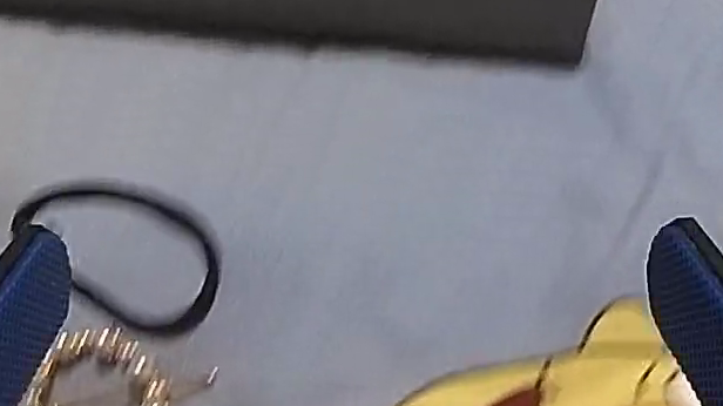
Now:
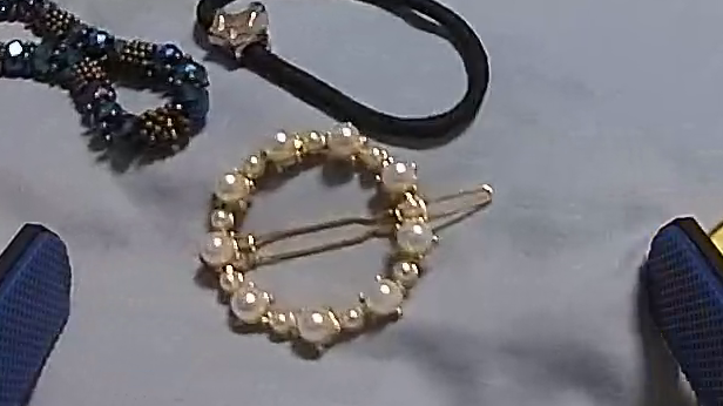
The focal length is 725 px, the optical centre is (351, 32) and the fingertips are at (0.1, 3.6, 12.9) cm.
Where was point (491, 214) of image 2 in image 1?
[216, 392]
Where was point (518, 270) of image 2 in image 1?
out of view
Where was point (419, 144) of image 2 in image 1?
[165, 337]
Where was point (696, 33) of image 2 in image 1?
[439, 202]
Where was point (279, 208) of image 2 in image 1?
[71, 385]
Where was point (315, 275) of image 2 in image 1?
out of view
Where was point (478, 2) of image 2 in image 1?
[240, 200]
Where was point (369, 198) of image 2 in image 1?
[127, 382]
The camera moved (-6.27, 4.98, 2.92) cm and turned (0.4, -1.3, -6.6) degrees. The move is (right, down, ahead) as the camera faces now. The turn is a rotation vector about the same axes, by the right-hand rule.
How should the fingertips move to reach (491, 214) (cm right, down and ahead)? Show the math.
Same point in image 1: (216, 392)
Lens distortion: too large to triangulate
Estimated depth ~ 12.4 cm
Right of the camera = (x - centre x) * depth / focal length = (491 - 351) * 12.4 / 725 = 2.4 cm
Down from the camera = (y - centre y) * depth / focal length = (214 - 32) * 12.4 / 725 = 3.1 cm
Offset = (right, down, depth) - fingertips = (2.4, 3.1, 12.4) - (0.1, 3.6, 12.9) = (2.3, -0.5, -0.5) cm
Is that point where the fingertips would close? maybe
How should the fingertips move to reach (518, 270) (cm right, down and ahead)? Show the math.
Same point in image 1: out of view, so can't triangulate
Estimated depth ~ 11.6 cm
Right of the camera ~ 2.8 cm
Down from the camera ~ 4.0 cm
Offset = (right, down, depth) - fingertips = (2.8, 4.0, 11.6) - (0.1, 3.6, 12.9) = (2.7, 0.4, -1.3) cm
Is that point where the fingertips would close? maybe
